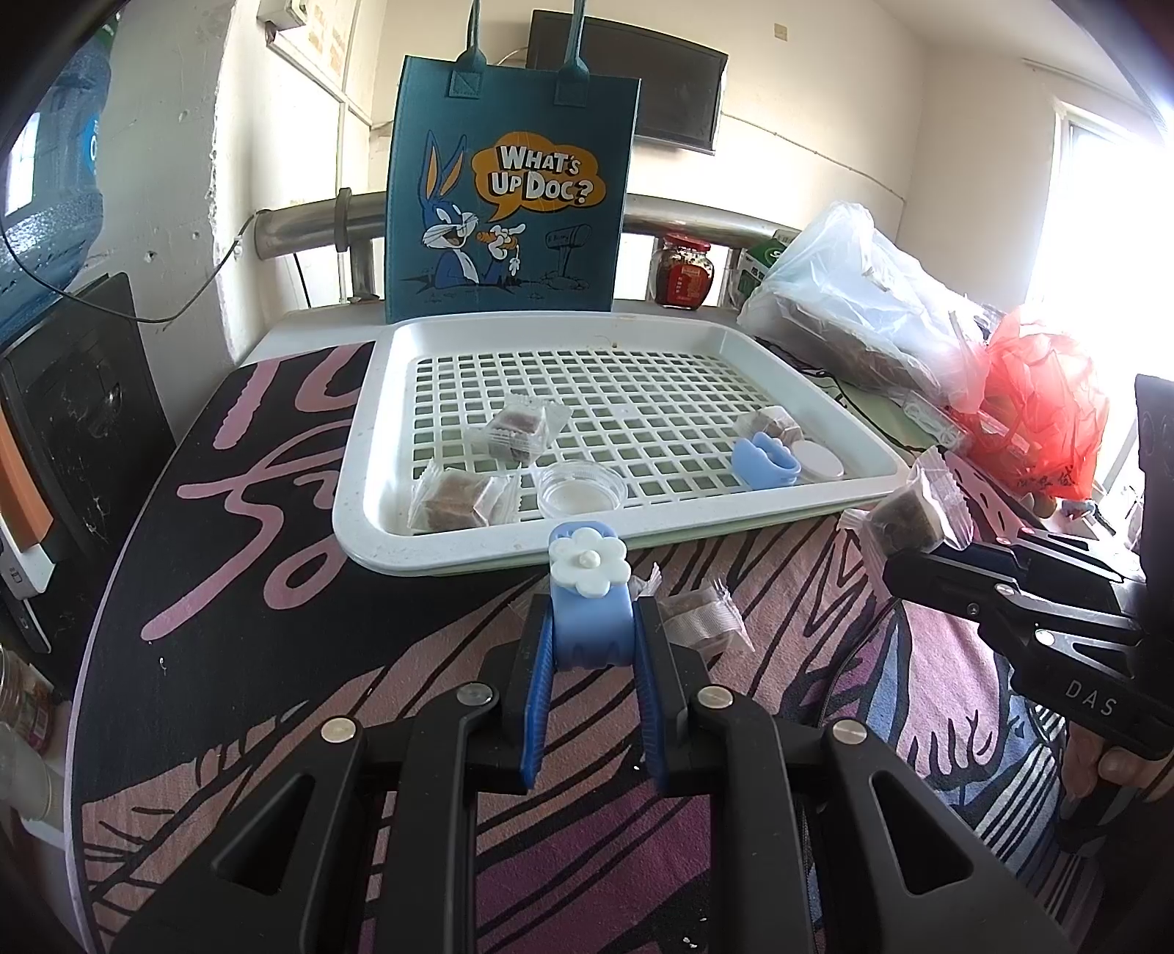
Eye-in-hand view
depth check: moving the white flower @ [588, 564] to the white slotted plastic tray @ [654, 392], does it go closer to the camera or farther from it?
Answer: farther
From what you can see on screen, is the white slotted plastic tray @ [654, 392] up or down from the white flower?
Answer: up
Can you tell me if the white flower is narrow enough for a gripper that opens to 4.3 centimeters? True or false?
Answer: true
